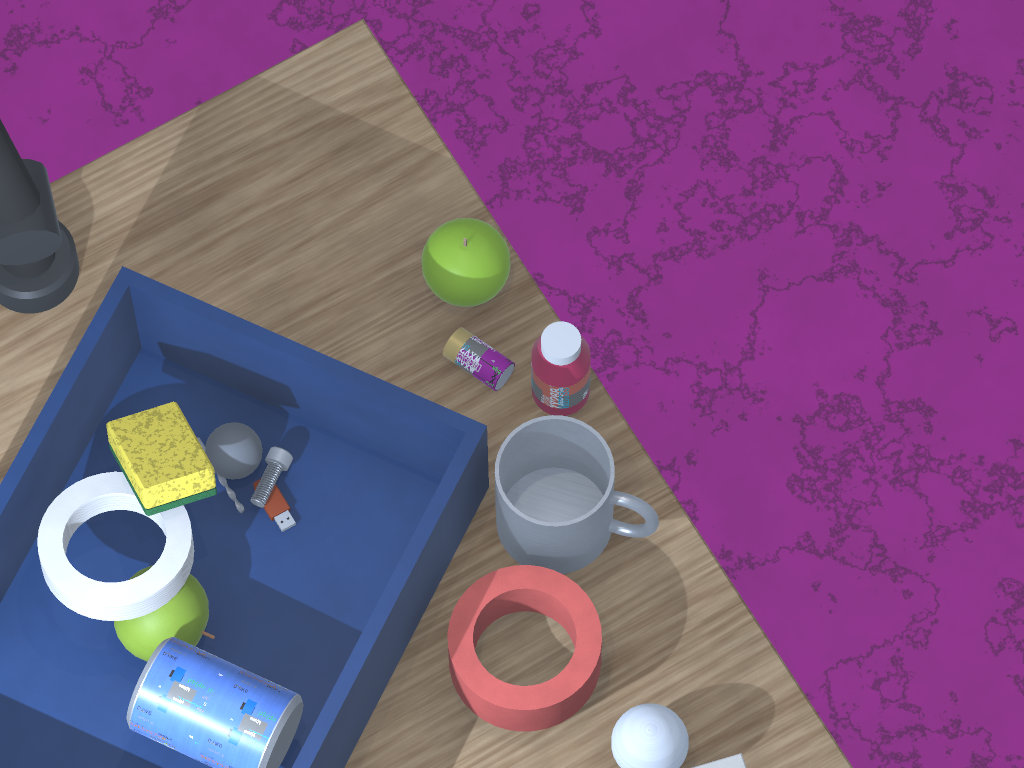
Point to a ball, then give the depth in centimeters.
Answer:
(649, 738), 342.2 centimeters

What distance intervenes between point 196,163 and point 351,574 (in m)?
0.36

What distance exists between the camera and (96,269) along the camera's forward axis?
3.63 m

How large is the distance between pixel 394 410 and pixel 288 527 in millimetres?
137

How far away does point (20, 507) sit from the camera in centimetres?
346.8

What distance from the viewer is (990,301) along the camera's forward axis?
4367 mm

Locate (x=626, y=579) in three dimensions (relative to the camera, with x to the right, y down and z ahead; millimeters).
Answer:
(86, 146, 3531)

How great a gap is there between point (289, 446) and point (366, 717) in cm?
22.9

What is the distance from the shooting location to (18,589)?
352.8cm

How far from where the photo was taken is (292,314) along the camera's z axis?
3618 mm

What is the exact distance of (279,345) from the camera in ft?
11.41

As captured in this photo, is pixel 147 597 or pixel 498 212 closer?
pixel 147 597

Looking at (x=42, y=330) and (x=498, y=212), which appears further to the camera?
(x=498, y=212)

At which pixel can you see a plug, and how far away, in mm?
(278,508), 3544 mm

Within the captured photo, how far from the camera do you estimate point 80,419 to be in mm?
3524

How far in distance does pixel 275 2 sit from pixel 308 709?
1.18m

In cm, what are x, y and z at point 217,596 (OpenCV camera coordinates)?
(-22.0, 15.9, 352.4)

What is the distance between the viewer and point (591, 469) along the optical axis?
11.603 ft
